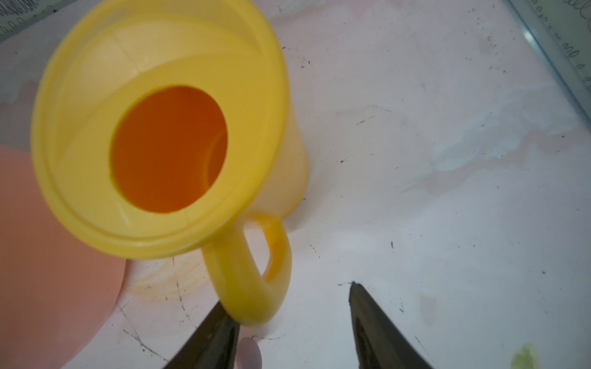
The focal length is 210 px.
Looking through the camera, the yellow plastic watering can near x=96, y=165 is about 7cm away.
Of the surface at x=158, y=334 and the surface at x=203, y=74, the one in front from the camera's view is the surface at x=203, y=74.
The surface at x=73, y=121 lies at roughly 7cm from the camera.
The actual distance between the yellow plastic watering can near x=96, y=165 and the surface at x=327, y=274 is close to 16cm.
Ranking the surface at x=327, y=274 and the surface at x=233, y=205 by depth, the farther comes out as the surface at x=327, y=274.
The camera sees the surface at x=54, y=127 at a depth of 7cm.
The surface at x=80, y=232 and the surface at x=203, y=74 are 6cm apart.
